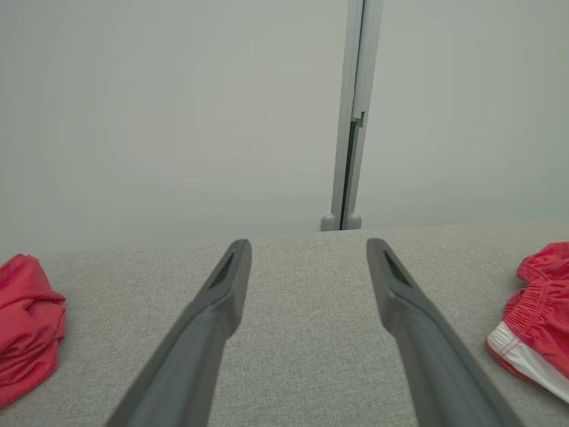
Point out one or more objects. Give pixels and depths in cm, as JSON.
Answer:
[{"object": "post", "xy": [354, 119], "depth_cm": 68.9}]

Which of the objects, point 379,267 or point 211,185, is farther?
point 211,185

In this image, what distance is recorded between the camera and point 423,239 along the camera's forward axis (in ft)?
1.370

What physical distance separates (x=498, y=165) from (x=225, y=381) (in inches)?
34.79

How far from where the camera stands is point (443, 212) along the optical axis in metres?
0.815

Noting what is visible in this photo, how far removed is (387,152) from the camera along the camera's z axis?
724mm

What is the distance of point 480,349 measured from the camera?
0.749ft

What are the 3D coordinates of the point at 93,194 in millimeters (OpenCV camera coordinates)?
(-429, -42, 704)

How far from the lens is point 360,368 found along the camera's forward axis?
0.221 metres

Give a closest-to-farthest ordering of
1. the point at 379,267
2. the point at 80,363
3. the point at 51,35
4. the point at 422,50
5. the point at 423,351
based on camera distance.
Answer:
1. the point at 423,351
2. the point at 379,267
3. the point at 80,363
4. the point at 51,35
5. the point at 422,50

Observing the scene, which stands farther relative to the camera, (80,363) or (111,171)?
(111,171)

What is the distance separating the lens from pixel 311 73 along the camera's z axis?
2.066 feet

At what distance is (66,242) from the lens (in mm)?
750

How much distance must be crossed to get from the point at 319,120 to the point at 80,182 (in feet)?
1.809

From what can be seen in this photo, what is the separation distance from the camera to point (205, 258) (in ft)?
1.260

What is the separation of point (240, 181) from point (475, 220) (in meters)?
0.702

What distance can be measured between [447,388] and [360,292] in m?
0.261

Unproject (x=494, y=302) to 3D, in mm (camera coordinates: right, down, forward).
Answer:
(220, 94, 278)
